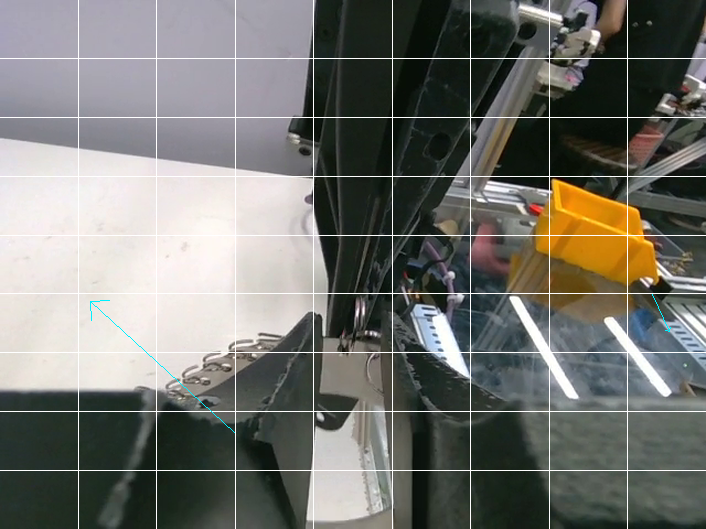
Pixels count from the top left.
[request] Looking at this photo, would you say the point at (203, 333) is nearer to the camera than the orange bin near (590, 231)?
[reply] yes
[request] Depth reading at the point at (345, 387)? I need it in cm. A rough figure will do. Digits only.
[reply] 16
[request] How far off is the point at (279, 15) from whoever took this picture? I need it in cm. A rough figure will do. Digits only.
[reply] 58
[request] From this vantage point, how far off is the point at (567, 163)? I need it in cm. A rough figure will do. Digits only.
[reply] 161
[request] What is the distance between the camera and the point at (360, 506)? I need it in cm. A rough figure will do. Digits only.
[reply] 31
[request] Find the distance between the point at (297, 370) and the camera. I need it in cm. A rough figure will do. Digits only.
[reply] 9
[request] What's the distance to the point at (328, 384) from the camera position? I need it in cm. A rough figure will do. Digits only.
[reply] 16
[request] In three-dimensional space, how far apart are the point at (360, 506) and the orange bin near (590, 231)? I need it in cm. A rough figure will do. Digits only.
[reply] 51
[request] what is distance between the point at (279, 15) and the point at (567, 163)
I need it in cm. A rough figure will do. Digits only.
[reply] 137
